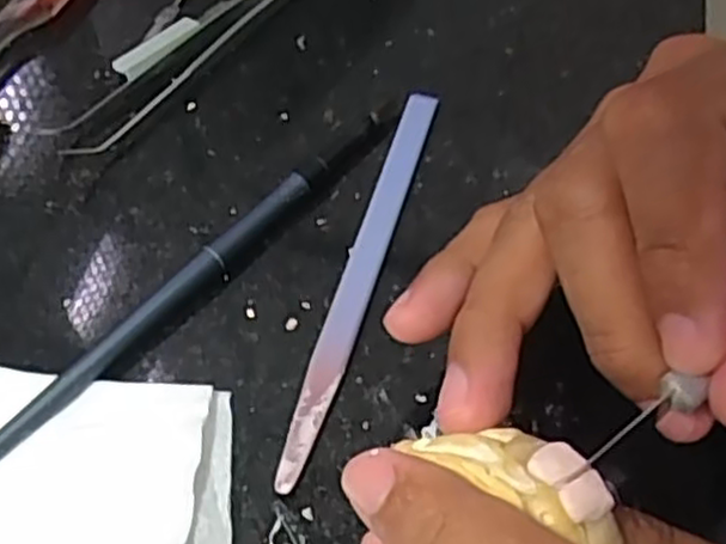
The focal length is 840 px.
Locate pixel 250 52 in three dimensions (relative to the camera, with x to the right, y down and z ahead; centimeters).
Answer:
(-3.8, -7.5, 28.6)

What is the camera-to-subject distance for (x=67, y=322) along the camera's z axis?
9.01 inches

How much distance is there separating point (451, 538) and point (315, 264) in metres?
0.124

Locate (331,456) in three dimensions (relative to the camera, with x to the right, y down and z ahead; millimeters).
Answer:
(-8, 46, 209)

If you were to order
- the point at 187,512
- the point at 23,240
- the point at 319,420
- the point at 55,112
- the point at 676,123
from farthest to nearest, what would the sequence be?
1. the point at 55,112
2. the point at 23,240
3. the point at 319,420
4. the point at 187,512
5. the point at 676,123

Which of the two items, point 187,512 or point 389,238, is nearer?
point 187,512

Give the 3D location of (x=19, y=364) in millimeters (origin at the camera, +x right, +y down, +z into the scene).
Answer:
(-91, 24, 219)

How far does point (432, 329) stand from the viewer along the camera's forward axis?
0.582 feet

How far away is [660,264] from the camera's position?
0.483 feet

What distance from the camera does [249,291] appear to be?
23.6 centimetres

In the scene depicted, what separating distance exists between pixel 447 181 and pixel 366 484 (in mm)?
136

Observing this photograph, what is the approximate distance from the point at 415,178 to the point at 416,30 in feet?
0.230

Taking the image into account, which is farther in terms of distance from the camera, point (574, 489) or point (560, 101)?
point (560, 101)

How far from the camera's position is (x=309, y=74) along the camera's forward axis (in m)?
0.285

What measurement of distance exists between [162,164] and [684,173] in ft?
0.548

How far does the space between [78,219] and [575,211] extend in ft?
0.505

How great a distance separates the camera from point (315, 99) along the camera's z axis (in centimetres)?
27.8

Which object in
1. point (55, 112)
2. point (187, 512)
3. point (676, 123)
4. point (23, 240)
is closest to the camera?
point (676, 123)

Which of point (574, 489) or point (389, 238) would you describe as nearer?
point (574, 489)

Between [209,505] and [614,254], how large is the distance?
109 millimetres

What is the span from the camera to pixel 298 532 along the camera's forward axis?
0.651 feet

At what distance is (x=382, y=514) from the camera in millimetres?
138

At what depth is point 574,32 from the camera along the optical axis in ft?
0.983
